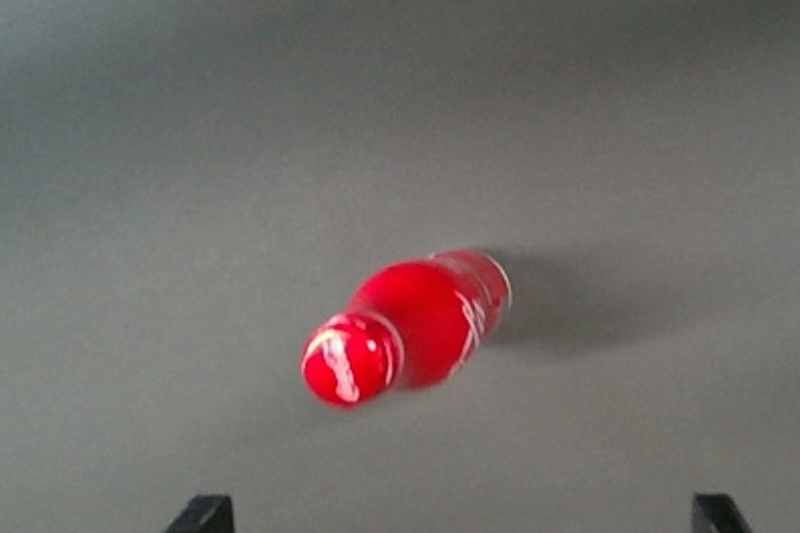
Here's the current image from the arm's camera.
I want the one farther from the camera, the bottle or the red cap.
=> the bottle
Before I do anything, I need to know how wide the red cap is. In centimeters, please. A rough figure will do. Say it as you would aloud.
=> three centimetres
